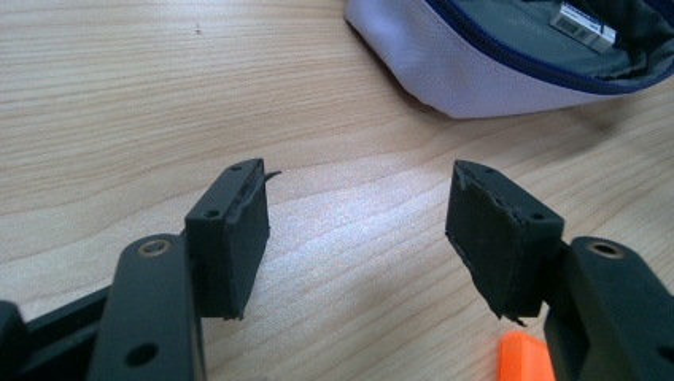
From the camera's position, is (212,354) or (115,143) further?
(115,143)

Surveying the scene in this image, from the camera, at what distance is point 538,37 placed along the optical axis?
0.759 feet

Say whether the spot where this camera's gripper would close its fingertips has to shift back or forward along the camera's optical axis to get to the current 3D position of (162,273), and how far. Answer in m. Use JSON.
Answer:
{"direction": "back", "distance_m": 0.046}

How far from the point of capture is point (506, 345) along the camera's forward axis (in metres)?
0.116

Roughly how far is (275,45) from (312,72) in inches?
0.88

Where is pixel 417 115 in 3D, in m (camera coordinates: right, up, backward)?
(0.039, 0.037, -0.168)

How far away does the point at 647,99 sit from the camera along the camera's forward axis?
9.72 inches

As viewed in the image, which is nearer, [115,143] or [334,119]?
[115,143]

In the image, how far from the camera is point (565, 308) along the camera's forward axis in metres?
0.066

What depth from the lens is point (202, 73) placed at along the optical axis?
0.144 m

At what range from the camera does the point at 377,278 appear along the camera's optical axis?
0.120 metres

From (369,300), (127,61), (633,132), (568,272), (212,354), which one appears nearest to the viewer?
(568,272)

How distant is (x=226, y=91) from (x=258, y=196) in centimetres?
7.3

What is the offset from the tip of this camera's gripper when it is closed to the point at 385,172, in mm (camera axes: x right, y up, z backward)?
(16, 3, -37)

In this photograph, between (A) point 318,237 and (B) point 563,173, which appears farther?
(B) point 563,173

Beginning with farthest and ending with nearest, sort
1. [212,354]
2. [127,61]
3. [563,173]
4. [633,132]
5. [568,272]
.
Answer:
[633,132]
[563,173]
[127,61]
[212,354]
[568,272]

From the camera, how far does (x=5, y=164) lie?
105 mm

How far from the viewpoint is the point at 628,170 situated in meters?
0.196

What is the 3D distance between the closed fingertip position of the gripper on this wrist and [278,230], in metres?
0.033

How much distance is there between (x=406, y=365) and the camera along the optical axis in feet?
0.356

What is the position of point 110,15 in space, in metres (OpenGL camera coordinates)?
(-0.096, 0.075, -0.145)

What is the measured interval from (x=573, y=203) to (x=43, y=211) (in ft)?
0.701

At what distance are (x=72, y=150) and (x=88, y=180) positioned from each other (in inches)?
0.52

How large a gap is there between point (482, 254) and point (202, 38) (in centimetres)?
14.5

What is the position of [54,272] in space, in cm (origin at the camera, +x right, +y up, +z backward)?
(-7.8, -2.3, -9.5)

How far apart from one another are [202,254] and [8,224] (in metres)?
0.070

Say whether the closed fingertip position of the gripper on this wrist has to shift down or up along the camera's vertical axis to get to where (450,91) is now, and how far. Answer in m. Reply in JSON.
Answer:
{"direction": "up", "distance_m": 0.039}
